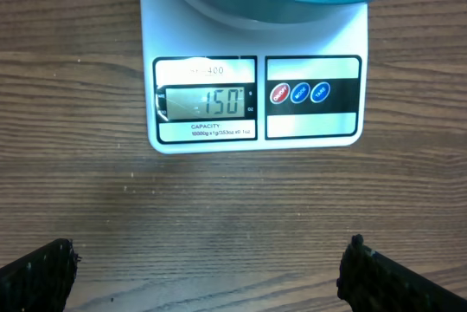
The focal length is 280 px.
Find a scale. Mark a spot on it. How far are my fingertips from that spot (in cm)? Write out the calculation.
Where the fingertips would meet: at (210, 256), depth ≈ 9.5 cm
Scale: at (255, 83), depth ≈ 18.7 cm
Ahead = object depth − fingertip depth = 18.7 − 9.5 = 9.2 cm
Right of the fingertips ≈ 2.9 cm
Down from the fingertips ≈ -8.2 cm
Straight-line distance = √(ahead² + right² + down²) = √(9.2² + 2.9² + (-8.2)²) = 12.7 cm
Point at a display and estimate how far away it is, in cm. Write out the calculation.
Position in the image: (193, 103)
Edge pixels: (166, 104), (244, 102)
Size in the image = √((244 − 166)² + (104 − 102)²) = 78 px
Physical size ≈ 5.2 cm
Distance = focal length × physical size ÷ size in the image = 280 × 5.2 ÷ 78 = 18.7 cm
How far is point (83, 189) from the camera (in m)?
0.199
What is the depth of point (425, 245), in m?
0.228
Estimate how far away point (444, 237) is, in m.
0.229
